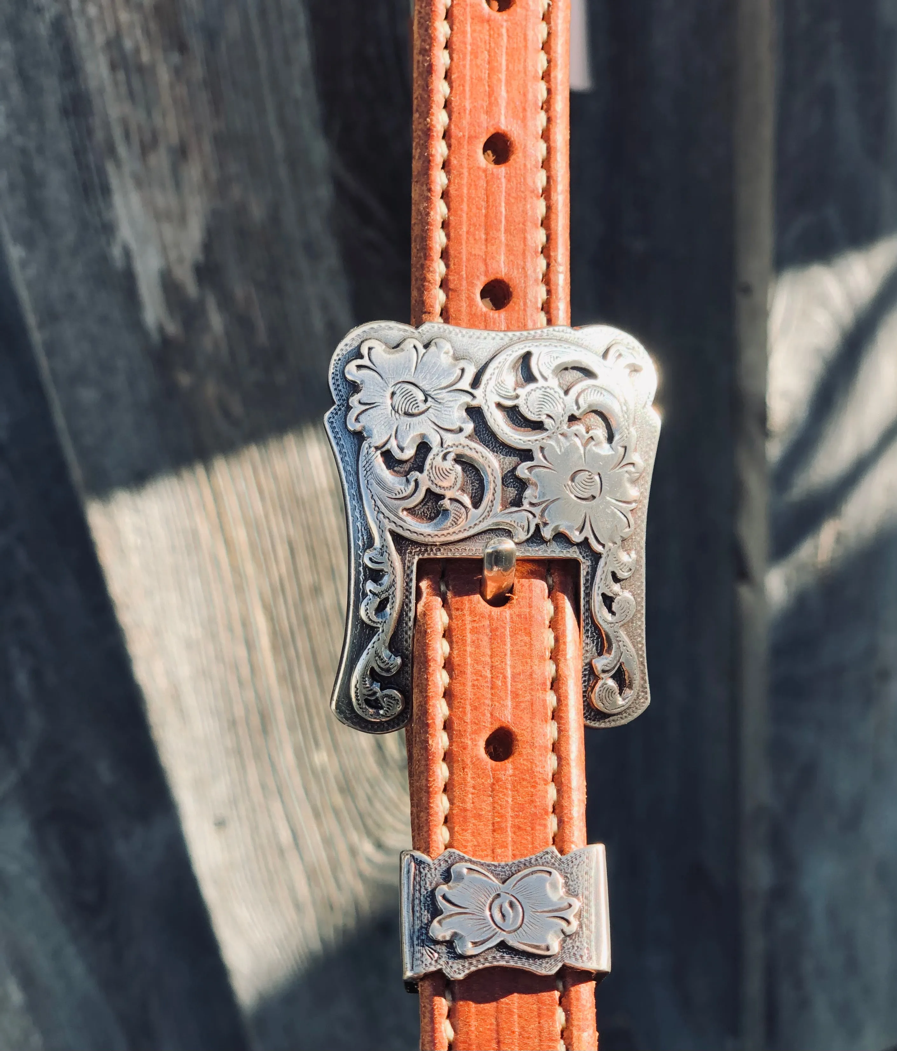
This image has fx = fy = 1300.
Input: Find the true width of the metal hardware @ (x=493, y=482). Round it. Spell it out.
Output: four centimetres
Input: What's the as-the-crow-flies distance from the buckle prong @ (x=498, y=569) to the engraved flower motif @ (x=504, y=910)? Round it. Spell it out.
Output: four centimetres
